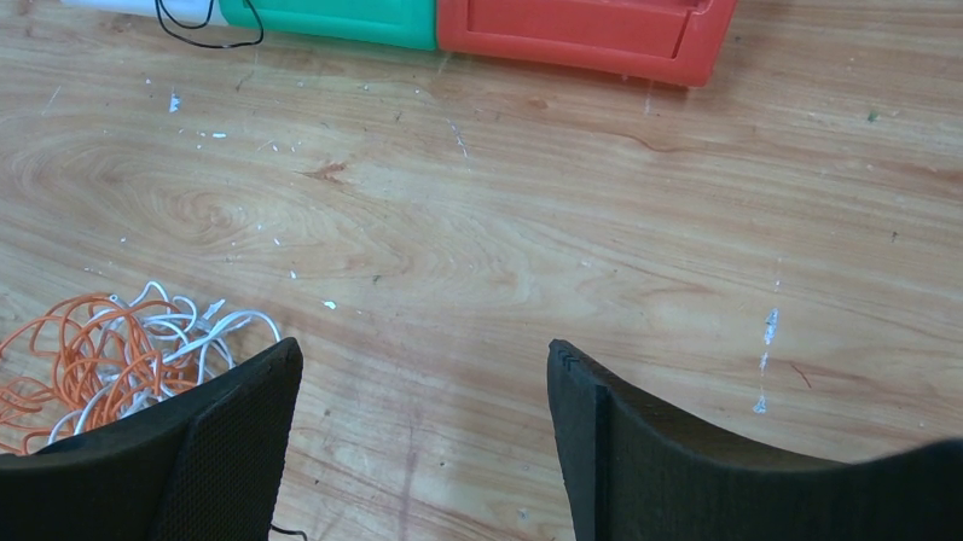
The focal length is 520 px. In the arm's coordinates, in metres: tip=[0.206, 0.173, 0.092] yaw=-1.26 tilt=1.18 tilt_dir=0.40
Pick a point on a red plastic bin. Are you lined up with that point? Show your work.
Red plastic bin: at (651, 39)
Where the gripper would land, going straight down: (472, 386)
Offset right in the image: about 0.082 m
Offset up in the image: about 0.134 m
Image right, in the arm's axes = (cos(yaw), sin(yaw)) = (cos(-1.26), sin(-1.26)) = (0.306, -0.952)
Image up, in the arm's axes = (-sin(yaw), cos(yaw)) = (0.952, 0.306)
Move = offset right * image right + offset up * image up = 0.082 * (0.306, -0.952) + 0.134 * (0.952, 0.306) = (0.153, -0.037) m
New position = tip + move = (0.206, 0.173) + (0.153, -0.037) = (0.359, 0.136) m
Distance to move = sqrt(0.153^2 + (-0.037)^2) = 0.157 m
Lined up (within 0.02 m)? 0.157 >= 0.02, so no
